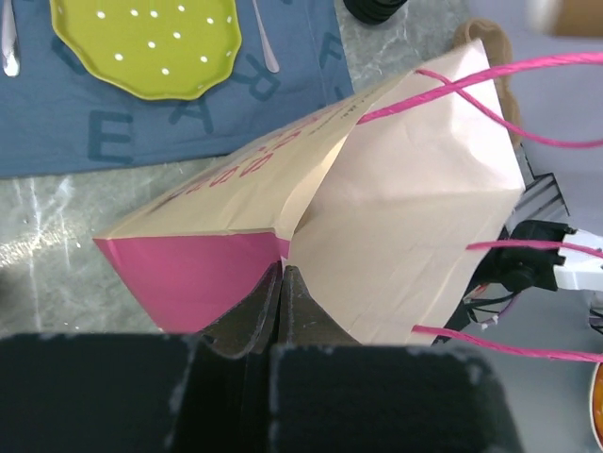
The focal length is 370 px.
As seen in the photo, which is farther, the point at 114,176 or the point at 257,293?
the point at 114,176

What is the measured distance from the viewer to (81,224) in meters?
0.371

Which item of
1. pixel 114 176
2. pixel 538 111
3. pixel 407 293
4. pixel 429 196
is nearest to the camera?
pixel 407 293

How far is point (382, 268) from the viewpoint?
31.3 cm

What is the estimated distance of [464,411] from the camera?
0.098 feet

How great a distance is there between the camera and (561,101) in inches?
25.33

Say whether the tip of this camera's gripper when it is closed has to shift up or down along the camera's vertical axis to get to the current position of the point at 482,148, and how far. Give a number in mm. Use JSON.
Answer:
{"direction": "up", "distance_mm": 85}

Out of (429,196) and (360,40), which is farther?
(360,40)

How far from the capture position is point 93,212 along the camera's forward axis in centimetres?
37.6

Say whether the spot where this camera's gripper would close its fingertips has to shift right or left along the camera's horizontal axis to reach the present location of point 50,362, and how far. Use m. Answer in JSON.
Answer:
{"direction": "left", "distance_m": 0.016}

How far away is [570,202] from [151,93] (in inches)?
29.72

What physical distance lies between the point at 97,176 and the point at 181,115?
11.3 cm

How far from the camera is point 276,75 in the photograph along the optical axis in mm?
477

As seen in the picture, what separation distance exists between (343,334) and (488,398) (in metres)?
0.052

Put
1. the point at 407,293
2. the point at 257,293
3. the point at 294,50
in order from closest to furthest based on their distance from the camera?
1. the point at 257,293
2. the point at 407,293
3. the point at 294,50

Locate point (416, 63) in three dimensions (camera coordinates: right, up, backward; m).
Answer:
(0.189, 0.268, -0.595)

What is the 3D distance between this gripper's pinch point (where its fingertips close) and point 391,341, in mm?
140

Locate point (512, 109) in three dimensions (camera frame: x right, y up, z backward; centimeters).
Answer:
(34.4, 19.3, -59.3)

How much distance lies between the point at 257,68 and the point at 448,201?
289mm

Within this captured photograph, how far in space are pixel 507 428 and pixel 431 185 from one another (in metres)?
0.334

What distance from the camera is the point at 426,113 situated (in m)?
0.292

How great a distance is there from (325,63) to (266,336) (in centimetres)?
50.3

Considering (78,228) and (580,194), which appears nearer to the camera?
(78,228)

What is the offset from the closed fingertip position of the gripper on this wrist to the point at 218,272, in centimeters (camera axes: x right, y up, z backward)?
(-3.5, -0.4, -3.4)

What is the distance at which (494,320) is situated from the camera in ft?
1.967

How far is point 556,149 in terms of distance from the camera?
26.97 inches

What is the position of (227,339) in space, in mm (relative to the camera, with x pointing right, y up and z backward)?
(-15, -23, -77)
